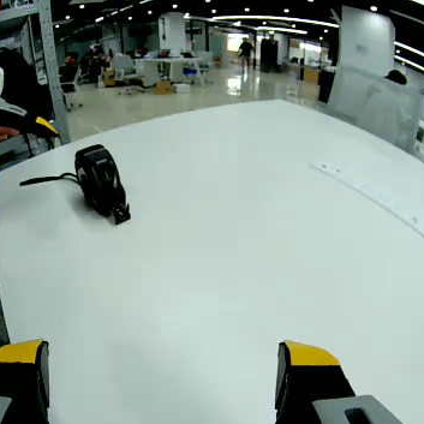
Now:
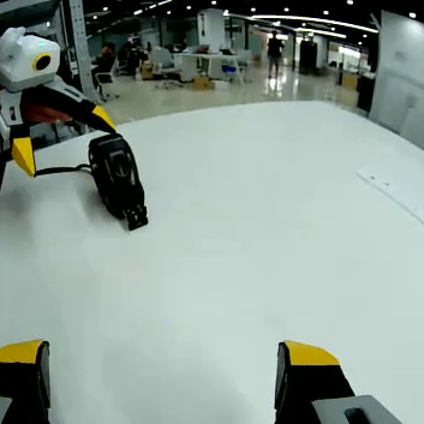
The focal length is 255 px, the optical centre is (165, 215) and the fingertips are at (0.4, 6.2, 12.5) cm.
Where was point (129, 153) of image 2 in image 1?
[111, 160]
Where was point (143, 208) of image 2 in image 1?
[126, 206]
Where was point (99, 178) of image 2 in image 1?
[86, 184]
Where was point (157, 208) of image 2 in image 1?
[138, 207]
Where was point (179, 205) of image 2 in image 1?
[157, 203]
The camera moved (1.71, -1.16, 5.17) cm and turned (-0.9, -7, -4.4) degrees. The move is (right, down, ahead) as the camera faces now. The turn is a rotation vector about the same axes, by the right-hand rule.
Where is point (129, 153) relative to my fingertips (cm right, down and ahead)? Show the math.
Match in image 1: (111, 160)
Lens distortion: small
Without the rotation = (111, 160) rotated by (0.9, 7, 4.4) degrees = (147, 154)
Parallax in x = 147 - 129 = 18 px
Pixels from centre = 147 - 165 = -18 px
Depth = (focal length · move right - pixels from centre · move ahead) / parallax = (255 · 1.71 - (-18) · 5.17) / 18 = (436.05 - (-93.06)) / 18 = 529.11 / 18 = 29.4 cm
Right of the camera ≈ -4.4 cm
Down from the camera ≈ -7.5 cm
From the fingertips = (right, down, depth) - fingertips = (-4.4, -7.5, 29.4) - (0.4, 6.2, 12.5) = (-4.8, -13.7, 16.9) cm
Between the fingers? no
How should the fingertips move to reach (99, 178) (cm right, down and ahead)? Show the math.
Match in image 1: (86, 184)
Lens distortion: too large to triangulate
Depth by eye ≈ 31.2 cm
Right of the camera ≈ -8.4 cm
Down from the camera ≈ -4.8 cm
From the fingertips = (right, down, depth) - fingertips = (-8.4, -4.8, 31.2) - (0.4, 6.2, 12.5) = (-8.8, -11.0, 18.7) cm
Between the fingers? no
